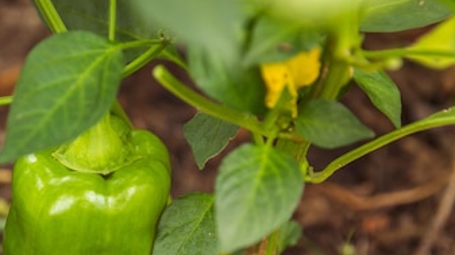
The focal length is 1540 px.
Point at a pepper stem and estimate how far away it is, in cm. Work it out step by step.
Position in the image: (99, 149)
Opposite edges: (57, 159), (128, 138)
Apparent span = √((128 − 57)² + (159 − 138)²) = 74 px
Actual span ≈ 2.9 cm
Distance = focal length × actual span / apparent span = 1540 × 2.9 / 74 = 60.4 cm
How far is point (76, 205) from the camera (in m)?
0.59
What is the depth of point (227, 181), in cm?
53.3
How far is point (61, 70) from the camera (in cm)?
54.2
